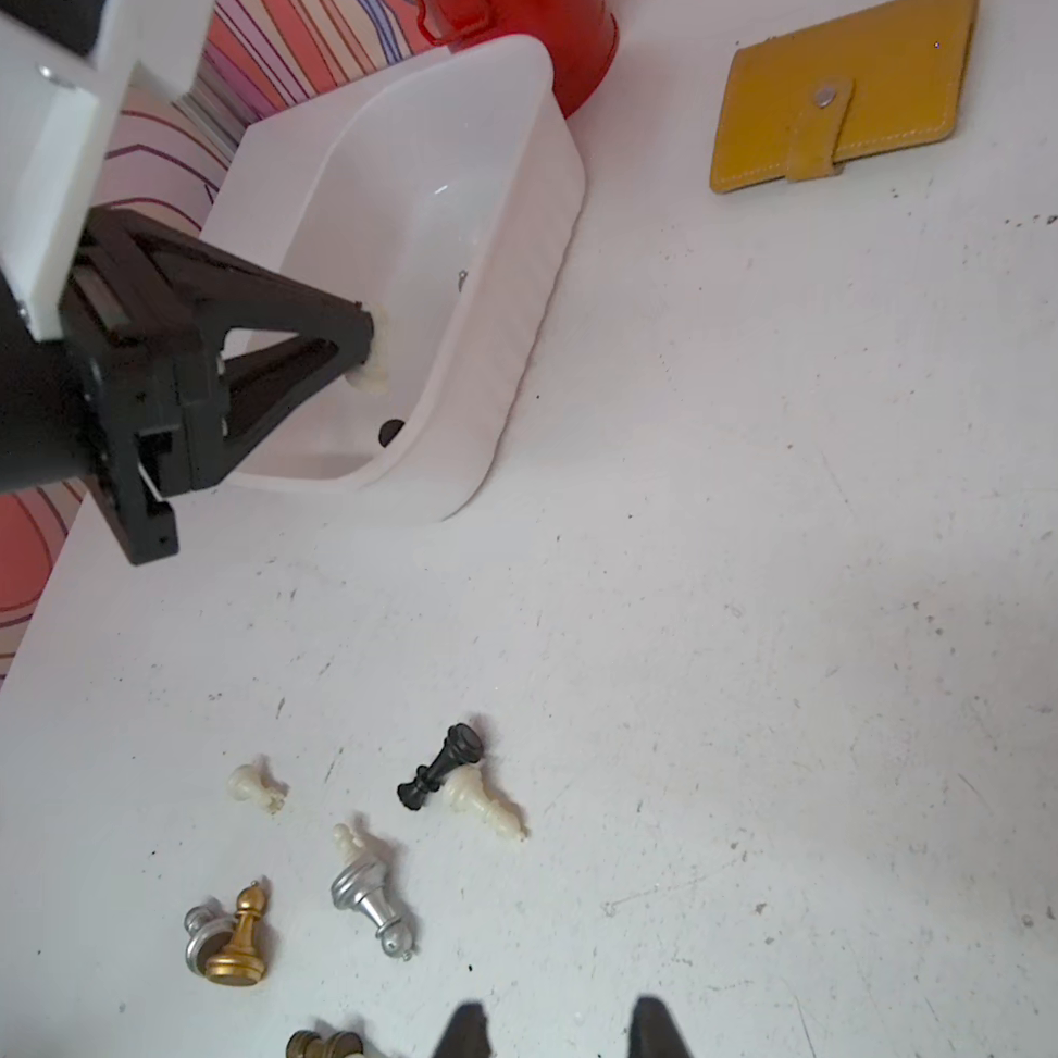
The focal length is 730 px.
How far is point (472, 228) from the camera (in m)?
0.45
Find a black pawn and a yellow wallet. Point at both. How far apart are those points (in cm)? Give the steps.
Black pawn: at (463, 747), depth: about 31.0 cm
Yellow wallet: at (841, 90), depth: about 32.4 cm
Gap in the image plane: about 31.7 cm
Depth gap = 32.4 - 31.0 = 1.4 cm
Distance = sqrt(gap in the image plane^2 + depth gap^2) = sqrt(31.7^2 + 1.4^2) = 31.7 cm
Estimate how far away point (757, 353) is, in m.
0.32
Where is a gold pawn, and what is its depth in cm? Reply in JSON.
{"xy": [232, 965], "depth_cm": 32.8}
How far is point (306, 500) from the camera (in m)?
0.45
